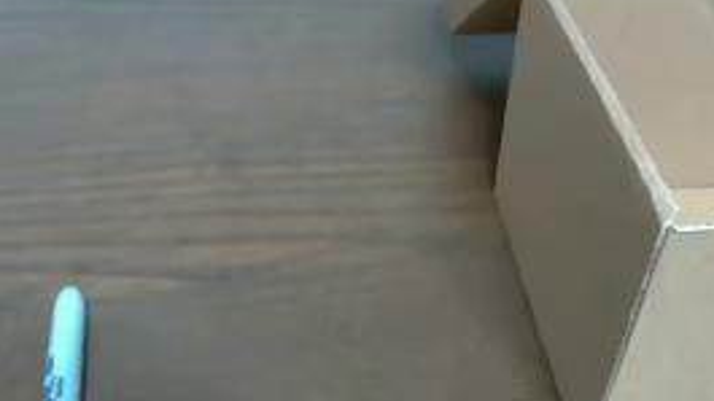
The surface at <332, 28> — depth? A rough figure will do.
47 centimeters.
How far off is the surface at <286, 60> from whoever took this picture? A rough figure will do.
44 centimeters.
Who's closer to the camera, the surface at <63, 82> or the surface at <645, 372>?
The surface at <645, 372>.
